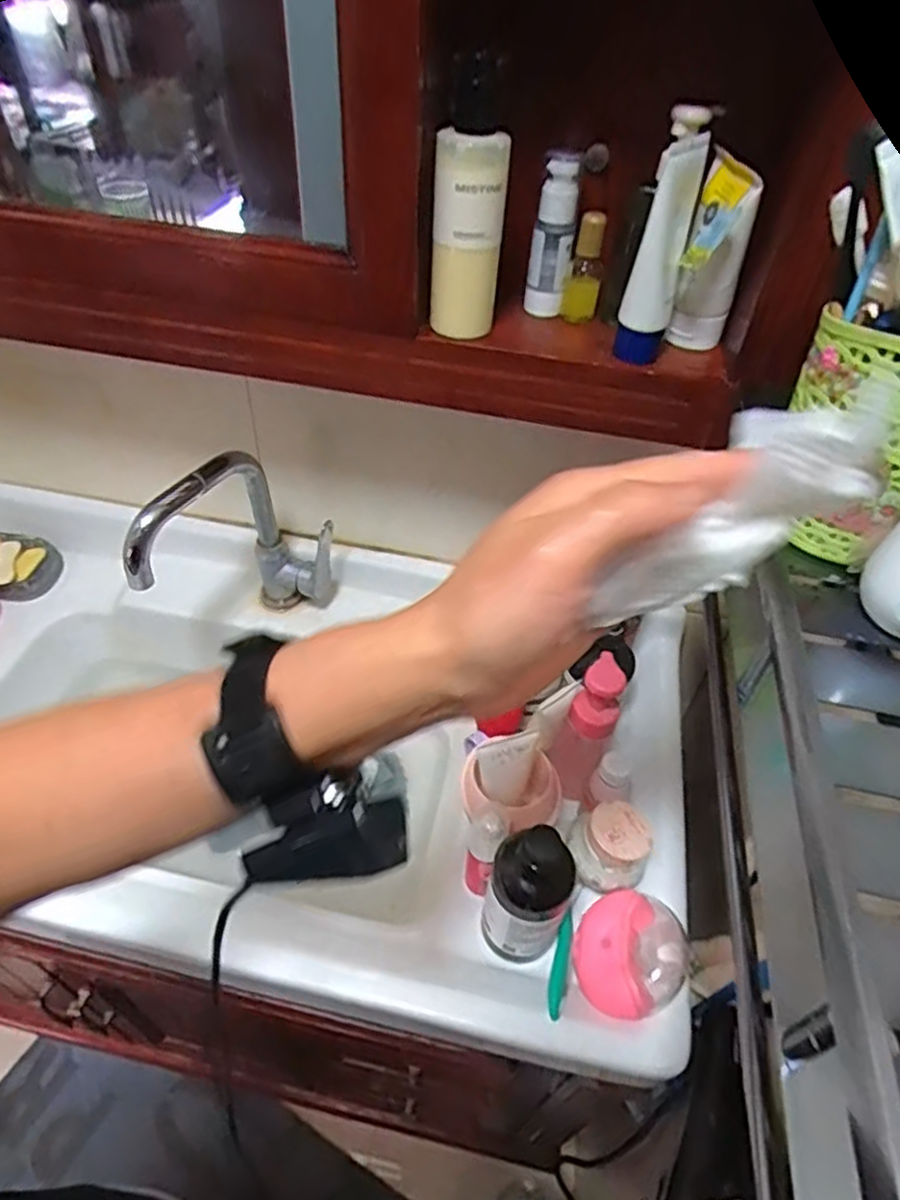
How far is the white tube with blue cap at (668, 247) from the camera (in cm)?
50.0
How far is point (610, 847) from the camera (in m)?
0.610
